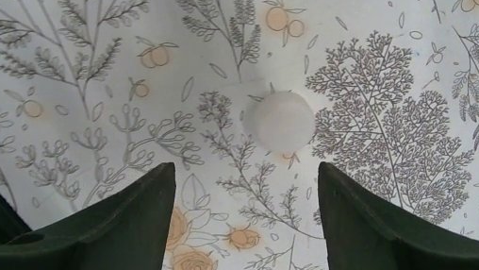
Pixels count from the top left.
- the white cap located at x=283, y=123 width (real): 0.035 m.
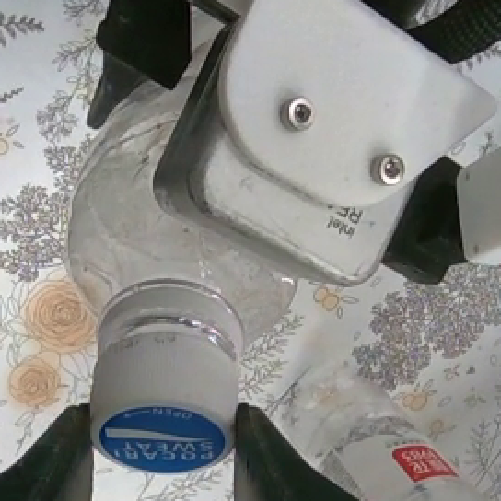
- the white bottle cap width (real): 0.028 m.
